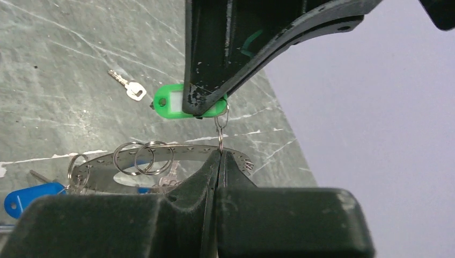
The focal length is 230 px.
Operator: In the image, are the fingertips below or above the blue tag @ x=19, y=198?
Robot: In the image, the fingertips are above the blue tag @ x=19, y=198.
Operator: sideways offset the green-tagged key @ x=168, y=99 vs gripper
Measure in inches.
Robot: 1.4 inches left or so.
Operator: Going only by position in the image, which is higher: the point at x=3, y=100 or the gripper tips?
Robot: The point at x=3, y=100 is higher in the image.
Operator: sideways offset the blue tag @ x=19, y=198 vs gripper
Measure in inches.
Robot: 6.0 inches left or so.
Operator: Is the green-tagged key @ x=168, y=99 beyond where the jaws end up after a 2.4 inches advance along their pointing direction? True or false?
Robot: false
